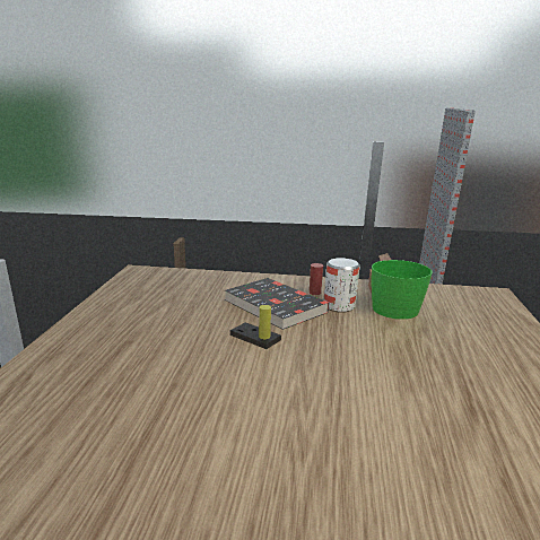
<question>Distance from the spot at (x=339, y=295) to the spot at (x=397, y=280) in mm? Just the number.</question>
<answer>128</answer>
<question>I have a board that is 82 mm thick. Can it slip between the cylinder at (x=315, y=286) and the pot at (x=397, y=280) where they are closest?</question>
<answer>Yes.</answer>
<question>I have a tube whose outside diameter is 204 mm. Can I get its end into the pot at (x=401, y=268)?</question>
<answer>No.</answer>
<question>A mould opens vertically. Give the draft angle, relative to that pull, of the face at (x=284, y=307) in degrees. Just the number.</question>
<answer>90</answer>
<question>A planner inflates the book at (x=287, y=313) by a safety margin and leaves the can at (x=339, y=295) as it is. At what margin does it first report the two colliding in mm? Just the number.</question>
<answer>9</answer>
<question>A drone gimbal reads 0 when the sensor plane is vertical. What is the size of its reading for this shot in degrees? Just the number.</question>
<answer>19</answer>
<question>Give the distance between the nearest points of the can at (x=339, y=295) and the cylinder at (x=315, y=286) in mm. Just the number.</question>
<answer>46</answer>
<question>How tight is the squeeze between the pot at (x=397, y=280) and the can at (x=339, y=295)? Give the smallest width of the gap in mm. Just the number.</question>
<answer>27</answer>
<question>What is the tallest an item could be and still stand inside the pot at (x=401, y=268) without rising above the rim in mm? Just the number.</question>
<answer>98</answer>
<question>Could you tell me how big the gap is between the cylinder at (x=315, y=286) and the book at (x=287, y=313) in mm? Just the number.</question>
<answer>51</answer>
